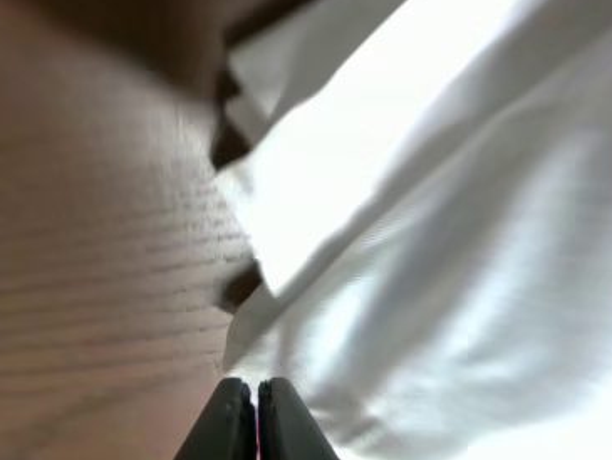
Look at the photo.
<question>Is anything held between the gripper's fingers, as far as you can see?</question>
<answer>Can't tell for sure; the fingertips are at the cloth's edge</answer>
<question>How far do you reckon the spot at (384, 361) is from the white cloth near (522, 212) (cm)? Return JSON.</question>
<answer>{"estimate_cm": 5.3}</answer>
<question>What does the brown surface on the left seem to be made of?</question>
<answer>It seems to be made of wood or something with a wood-grain look.</answer>
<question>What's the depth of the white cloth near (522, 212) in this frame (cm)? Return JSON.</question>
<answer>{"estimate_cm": 13.3}</answer>
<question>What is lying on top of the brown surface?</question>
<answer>A white cloth</answer>
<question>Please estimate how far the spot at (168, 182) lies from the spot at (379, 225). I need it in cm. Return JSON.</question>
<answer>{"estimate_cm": 5.1}</answer>
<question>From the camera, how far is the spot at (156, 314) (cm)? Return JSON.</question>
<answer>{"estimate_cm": 15.0}</answer>
